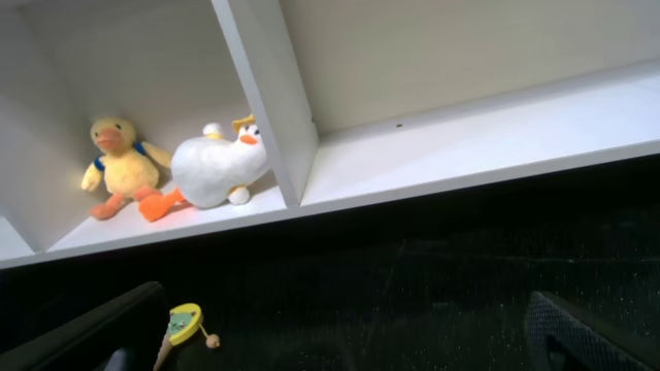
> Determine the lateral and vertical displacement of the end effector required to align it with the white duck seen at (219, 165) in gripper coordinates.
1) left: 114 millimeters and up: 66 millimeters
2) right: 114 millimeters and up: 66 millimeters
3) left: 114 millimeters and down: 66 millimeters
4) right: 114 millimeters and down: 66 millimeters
3
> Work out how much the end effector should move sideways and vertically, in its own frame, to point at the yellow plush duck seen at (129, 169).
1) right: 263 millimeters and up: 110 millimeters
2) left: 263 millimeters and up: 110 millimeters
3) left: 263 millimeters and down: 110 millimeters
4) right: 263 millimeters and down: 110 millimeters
3
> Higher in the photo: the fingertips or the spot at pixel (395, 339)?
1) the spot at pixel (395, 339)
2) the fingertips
2
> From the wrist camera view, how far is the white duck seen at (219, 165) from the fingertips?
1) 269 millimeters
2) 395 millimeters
1
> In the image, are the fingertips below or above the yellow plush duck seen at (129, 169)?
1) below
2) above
1
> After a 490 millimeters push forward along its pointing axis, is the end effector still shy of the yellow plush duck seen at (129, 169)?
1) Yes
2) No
2
